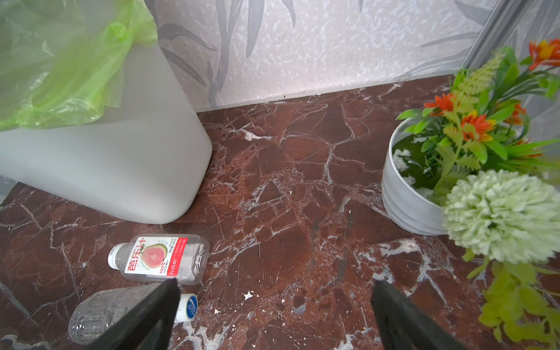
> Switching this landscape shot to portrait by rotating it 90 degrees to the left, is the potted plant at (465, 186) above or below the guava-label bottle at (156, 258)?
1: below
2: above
2
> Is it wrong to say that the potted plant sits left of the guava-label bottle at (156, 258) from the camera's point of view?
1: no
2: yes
2
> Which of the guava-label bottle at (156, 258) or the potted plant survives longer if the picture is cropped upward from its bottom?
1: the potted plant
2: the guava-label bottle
1
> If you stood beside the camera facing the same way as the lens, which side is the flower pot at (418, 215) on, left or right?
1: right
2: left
1
